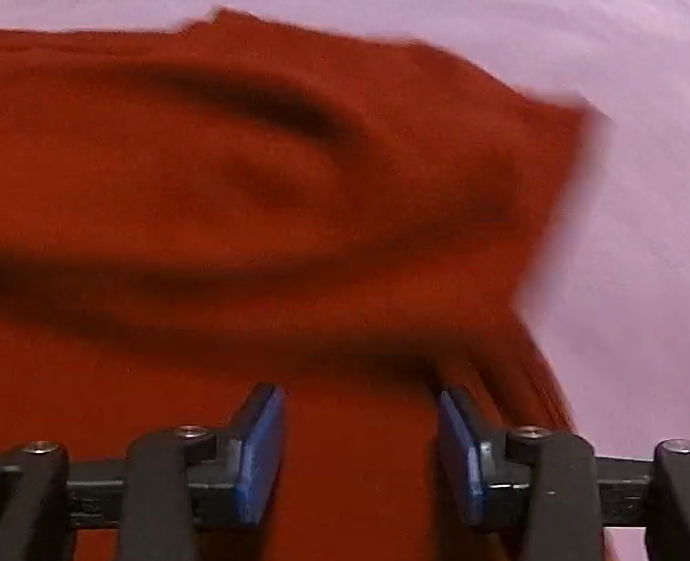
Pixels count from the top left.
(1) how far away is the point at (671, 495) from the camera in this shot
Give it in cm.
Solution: 7.8 cm.
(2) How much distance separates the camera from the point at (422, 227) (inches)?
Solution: 8.5 in.
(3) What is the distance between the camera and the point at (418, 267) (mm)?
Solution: 209 mm.
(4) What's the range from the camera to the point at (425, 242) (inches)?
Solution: 8.4 in.
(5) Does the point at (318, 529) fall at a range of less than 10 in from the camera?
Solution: Yes.
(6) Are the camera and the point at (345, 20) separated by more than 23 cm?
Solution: Yes.
